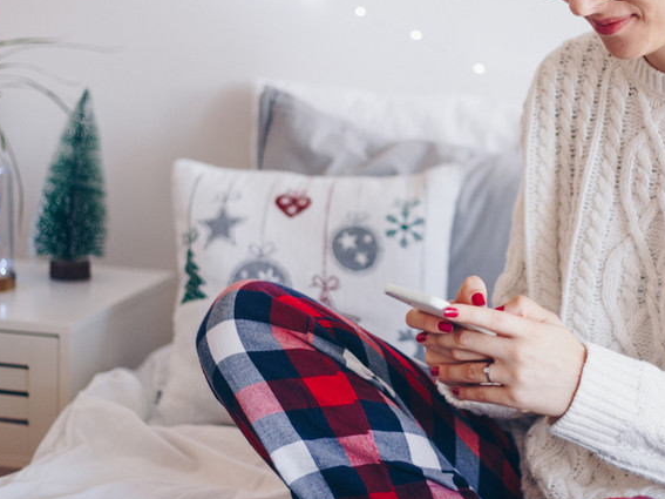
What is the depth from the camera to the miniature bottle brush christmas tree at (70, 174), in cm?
177.4
